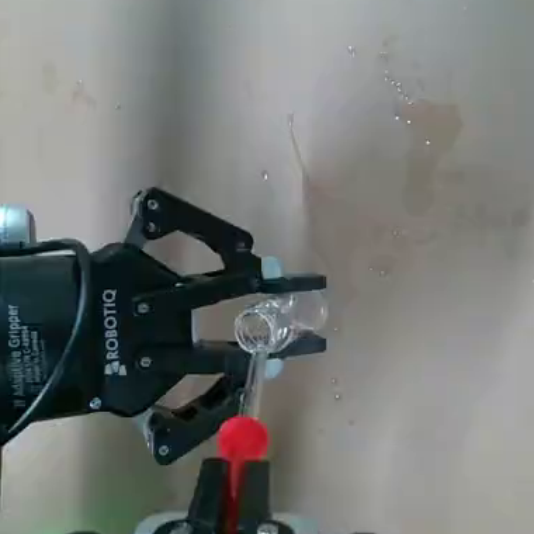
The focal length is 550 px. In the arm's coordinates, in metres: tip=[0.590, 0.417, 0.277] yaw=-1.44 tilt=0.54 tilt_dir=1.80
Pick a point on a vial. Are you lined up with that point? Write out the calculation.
Vial: at (260, 329)
Going straight down, the gripper lands at: (455, 314)
Offset right in the picture ≈ -0.053 m
Offset up in the picture ≈ 0.020 m, after correcting for the viewing angle (in raw pixels, the point is below the landing spot)
Picture right, in the arm's axes = (cos(yaw), sin(yaw)) = (cos(-1.44), sin(-1.44)) = (0.130, -0.991)
Picture up, in the arm's axes = (-sin(yaw), cos(yaw)) = (0.991, 0.130)
Move = offset right × picture right + offset up × picture up = -0.053 × (0.130, -0.991) + 0.020 × (0.991, 0.130) = (0.013, 0.055) m
New position = tip + move = (0.590, 0.417) + (0.013, 0.055) = (0.603, 0.472) m
Distance to move = √(0.013² + 0.055²) = 0.057 m
Lined up (within 0.02 m)? 0.057 ≥ 0.02, so no
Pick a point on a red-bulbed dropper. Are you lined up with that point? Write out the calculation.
Red-bulbed dropper: at (243, 436)
Going straight down, the gripper lands at: (455, 314)
Offset right in the picture ≈ -0.006 m
Offset up in the picture ≈ 0.009 m, after correcting for the viewing angle (in raw pixels, the point is below the landing spot)
Picture right, in the arm's axes = (cos(yaw), sin(yaw)) = (cos(-1.44), sin(-1.44)) = (0.130, -0.991)
Picture up, in the arm's axes = (-sin(yaw), cos(yaw)) = (0.991, 0.130)
Move = offset right × picture right + offset up × picture up = -0.006 × (0.130, -0.991) + 0.009 × (0.991, 0.130) = (0.008, 0.007) m
New position = tip + move = (0.590, 0.417) + (0.008, 0.007) = (0.598, 0.424) m
Distance to move = √(0.008² + 0.007²) = 0.011 m
Lined up (within 0.02 m)? 0.011 < 0.02, so yes
